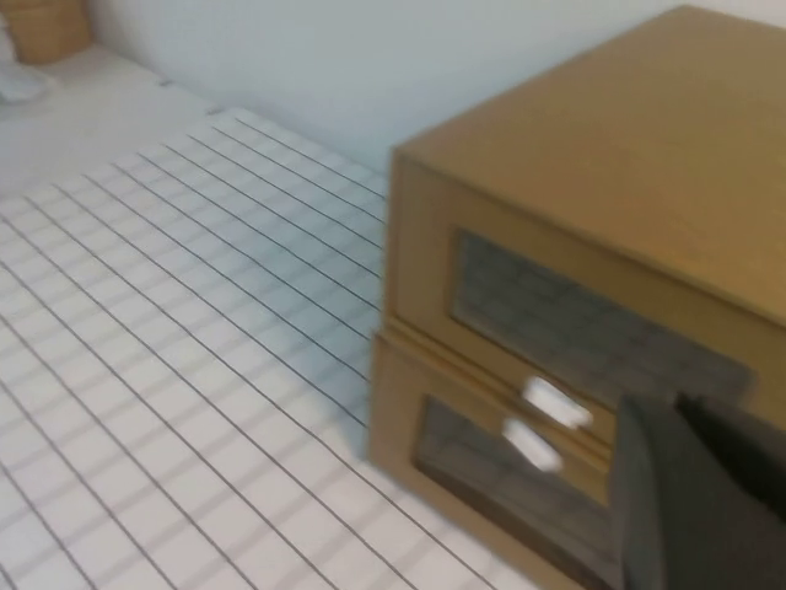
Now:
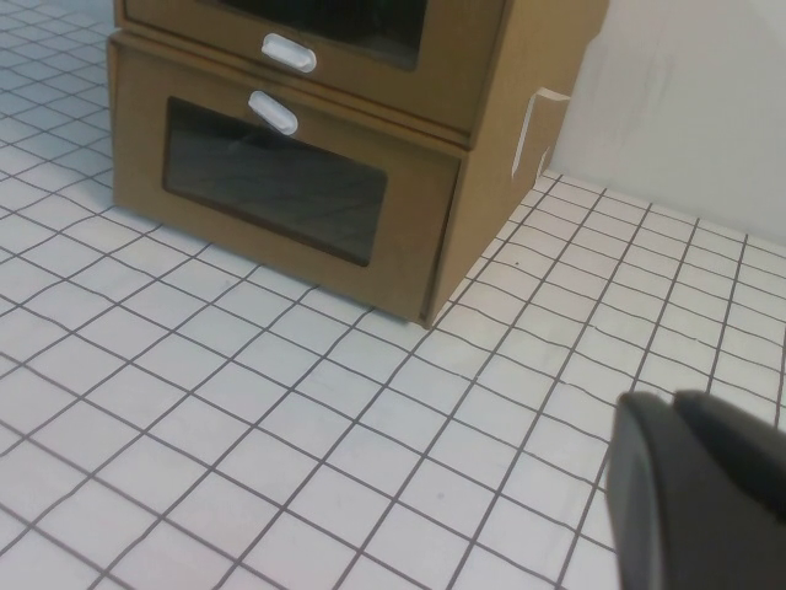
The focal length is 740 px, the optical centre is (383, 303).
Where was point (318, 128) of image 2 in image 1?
[578, 472]
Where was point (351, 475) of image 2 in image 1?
out of view
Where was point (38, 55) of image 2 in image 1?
[310, 228]
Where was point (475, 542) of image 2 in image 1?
out of view
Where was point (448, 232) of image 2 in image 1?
out of view
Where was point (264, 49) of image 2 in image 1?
[527, 394]
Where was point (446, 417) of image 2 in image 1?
out of view
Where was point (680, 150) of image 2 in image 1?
out of view
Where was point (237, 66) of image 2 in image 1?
[497, 392]
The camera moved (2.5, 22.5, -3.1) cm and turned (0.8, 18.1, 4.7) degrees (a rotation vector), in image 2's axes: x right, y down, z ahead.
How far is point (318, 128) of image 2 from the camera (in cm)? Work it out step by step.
Same point in image 1: (578, 472)
Lens distortion: small
Corrected for the turn = (578, 472) rotated by (-0.8, -18.1, -4.7) degrees = (353, 470)
Disparity in y = 470 - 128 = 342 px
Pixels from centre = 470 - 303 = 167 px
Depth = (focal length * move down - pixels from centre * move ahead) / disparity = (740 * 22.5 - 167 * (-3.1)) / 342 = (16650 - (-517.7)) / 342 = 17167.7 / 342 = 50.2 cm
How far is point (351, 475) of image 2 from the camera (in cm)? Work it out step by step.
Same point in image 1: out of view, so can't triangulate
Estimated depth ~ 42.2 cm
